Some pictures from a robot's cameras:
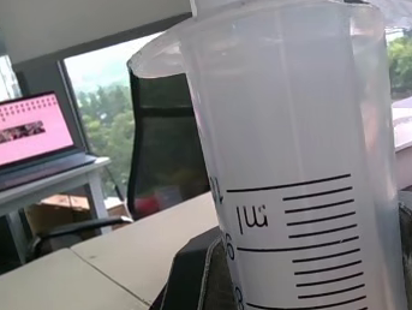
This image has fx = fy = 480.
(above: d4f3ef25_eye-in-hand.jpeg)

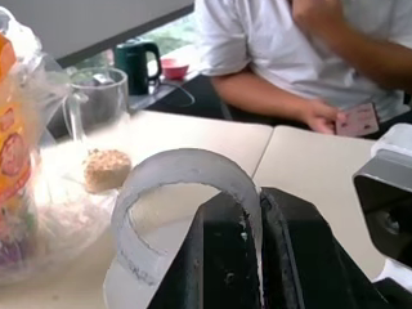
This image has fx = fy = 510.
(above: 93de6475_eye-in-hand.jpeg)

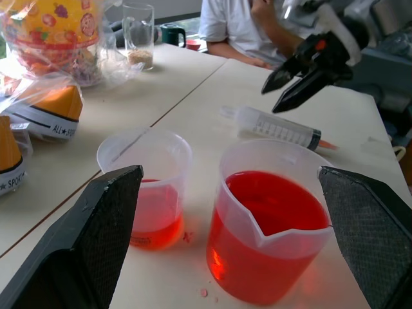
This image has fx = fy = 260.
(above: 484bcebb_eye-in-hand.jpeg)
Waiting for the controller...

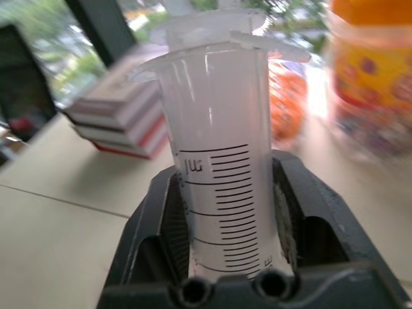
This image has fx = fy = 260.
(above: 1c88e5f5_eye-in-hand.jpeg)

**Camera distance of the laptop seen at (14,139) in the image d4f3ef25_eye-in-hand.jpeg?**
Roughly 1298 millimetres from the viewpoint.

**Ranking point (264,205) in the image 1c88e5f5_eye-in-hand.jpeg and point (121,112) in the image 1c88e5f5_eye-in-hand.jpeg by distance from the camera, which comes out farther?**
The more distant is point (121,112) in the image 1c88e5f5_eye-in-hand.jpeg.

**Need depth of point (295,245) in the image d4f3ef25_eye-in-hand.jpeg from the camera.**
It's 77 millimetres away.

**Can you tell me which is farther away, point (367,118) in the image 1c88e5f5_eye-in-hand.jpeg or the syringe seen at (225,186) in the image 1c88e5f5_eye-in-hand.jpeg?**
Looks like point (367,118) in the image 1c88e5f5_eye-in-hand.jpeg.

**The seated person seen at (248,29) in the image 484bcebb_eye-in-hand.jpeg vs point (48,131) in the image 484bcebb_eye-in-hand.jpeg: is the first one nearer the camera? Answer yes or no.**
no

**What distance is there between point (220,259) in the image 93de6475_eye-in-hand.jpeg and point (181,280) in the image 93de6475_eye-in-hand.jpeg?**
7 millimetres or so.

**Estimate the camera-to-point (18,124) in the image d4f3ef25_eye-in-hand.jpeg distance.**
Looks like 1302 millimetres.

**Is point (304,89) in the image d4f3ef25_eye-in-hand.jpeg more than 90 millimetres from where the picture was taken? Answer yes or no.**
no

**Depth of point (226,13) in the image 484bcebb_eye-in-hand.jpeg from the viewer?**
Roughly 967 millimetres from the viewpoint.

